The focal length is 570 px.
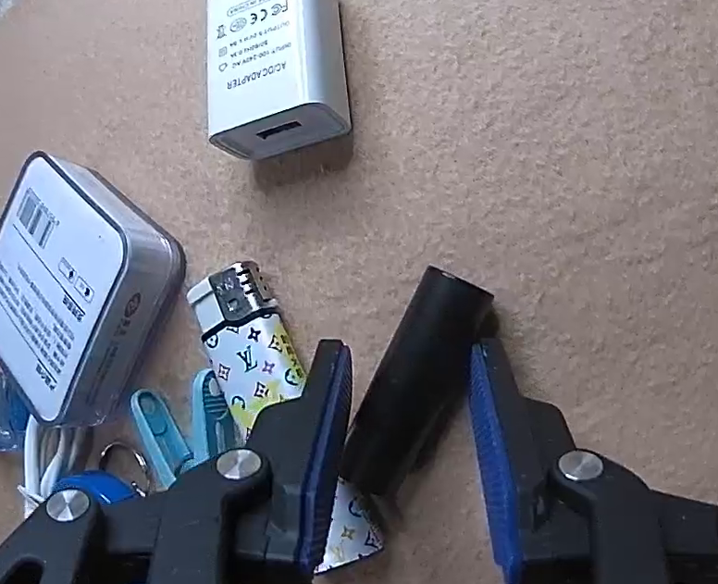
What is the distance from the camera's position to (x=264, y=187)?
0.157 meters

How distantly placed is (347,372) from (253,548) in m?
0.052

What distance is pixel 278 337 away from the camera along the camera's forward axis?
142mm

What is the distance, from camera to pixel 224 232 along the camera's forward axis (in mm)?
161

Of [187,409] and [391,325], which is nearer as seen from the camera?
[391,325]

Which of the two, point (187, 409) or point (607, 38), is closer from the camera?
point (607, 38)

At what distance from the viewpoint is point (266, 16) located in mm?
135

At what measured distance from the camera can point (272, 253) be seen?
15.4 cm

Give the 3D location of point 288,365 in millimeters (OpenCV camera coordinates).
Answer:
(-17, 18, 140)

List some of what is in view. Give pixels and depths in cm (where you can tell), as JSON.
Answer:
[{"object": "clear-cased box", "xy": [73, 290]}, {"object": "tan mat", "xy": [684, 31], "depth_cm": 11.4}, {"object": "white AC adapter", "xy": [277, 68], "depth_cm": 13.2}, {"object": "patterned lighter", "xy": [253, 354], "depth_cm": 14.1}, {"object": "black cylinder", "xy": [415, 382], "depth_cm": 12.2}]

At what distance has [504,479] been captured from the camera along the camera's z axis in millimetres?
81

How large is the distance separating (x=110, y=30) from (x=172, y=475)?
0.166m

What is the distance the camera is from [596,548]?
0.064 m

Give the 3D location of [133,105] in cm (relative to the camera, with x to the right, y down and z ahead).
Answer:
(-8.1, -6.3, 18.3)

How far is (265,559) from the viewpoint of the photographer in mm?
71

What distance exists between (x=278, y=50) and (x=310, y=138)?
0.025 m
